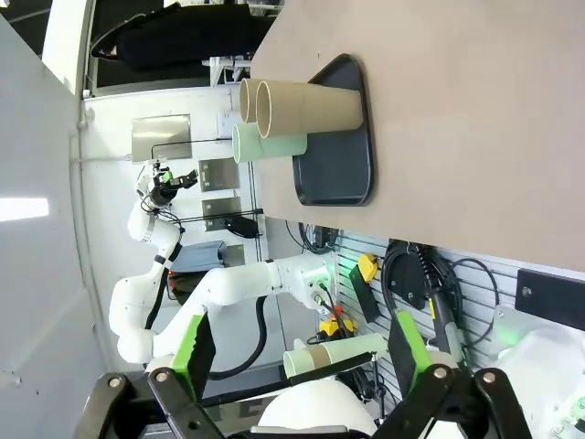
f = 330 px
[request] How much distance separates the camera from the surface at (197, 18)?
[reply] 195.6 cm.
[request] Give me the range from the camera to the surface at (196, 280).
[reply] 405.2 cm.
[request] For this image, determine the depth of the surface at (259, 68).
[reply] 104.0 cm.
